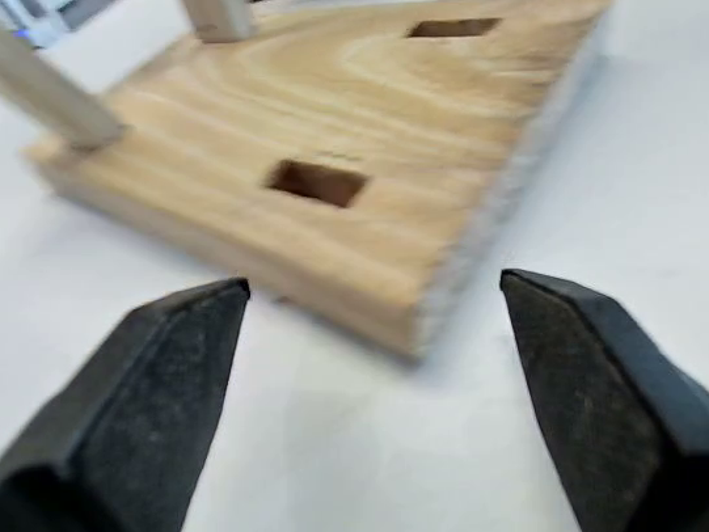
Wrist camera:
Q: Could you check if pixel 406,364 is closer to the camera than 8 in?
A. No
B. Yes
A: B
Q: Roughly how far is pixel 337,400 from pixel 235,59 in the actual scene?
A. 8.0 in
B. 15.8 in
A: A
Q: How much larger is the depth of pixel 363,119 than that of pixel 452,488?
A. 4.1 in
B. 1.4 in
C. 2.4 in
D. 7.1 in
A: C
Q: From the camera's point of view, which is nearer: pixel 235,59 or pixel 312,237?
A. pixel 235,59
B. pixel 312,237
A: B
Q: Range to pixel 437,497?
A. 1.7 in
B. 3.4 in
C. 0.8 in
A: B
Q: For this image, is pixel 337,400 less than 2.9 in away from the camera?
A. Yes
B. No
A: B
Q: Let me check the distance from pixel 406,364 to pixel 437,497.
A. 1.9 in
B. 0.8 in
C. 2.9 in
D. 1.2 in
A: D
